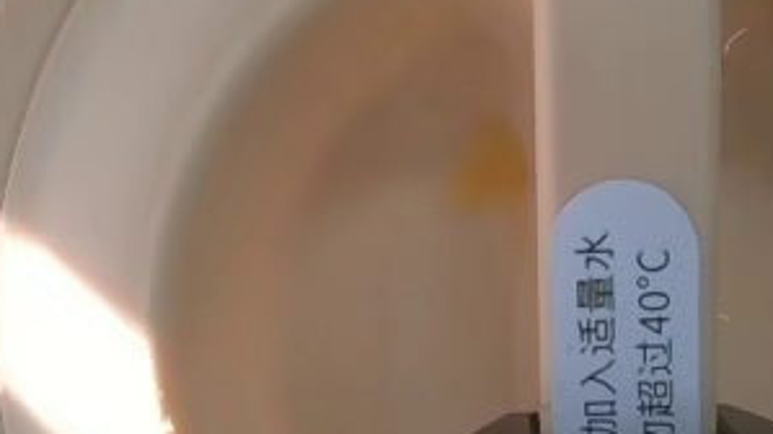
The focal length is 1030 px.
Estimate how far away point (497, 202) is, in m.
0.12
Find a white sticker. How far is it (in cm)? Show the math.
Position in the image: (621, 308)
Edge pixels: (553, 413), (700, 411)
Size in the image = √((700 − 553)² + (413 − 411)²) = 147 px
True size ≈ 1.2 cm
Depth = focal length × true size / size in the image = 1030 × 1.2 / 147 = 8.4 cm
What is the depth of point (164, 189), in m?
0.10
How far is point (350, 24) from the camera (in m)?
0.10
